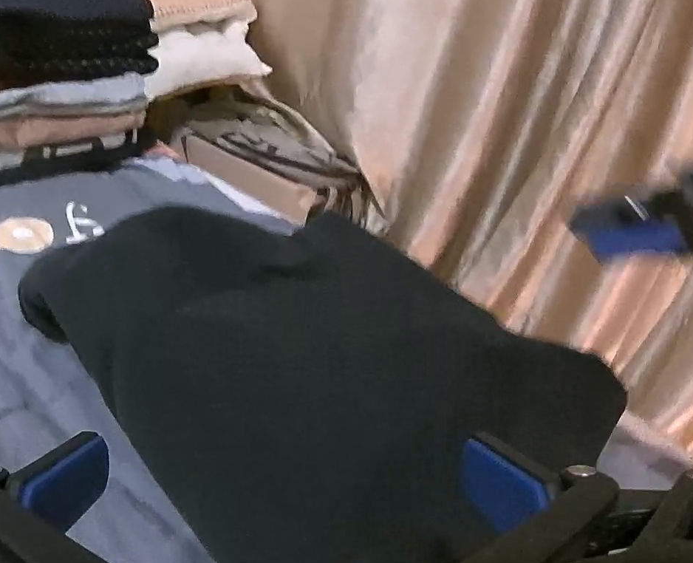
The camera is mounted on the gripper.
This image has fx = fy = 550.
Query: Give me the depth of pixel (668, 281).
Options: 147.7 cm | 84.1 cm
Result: 84.1 cm
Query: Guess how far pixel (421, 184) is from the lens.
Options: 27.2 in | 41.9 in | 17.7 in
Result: 41.9 in
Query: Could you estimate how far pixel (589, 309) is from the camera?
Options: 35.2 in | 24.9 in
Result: 35.2 in
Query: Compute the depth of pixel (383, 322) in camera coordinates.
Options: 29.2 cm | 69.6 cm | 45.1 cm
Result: 29.2 cm
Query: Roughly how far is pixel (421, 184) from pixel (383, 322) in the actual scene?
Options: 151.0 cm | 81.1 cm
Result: 81.1 cm
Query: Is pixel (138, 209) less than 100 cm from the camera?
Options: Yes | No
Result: Yes
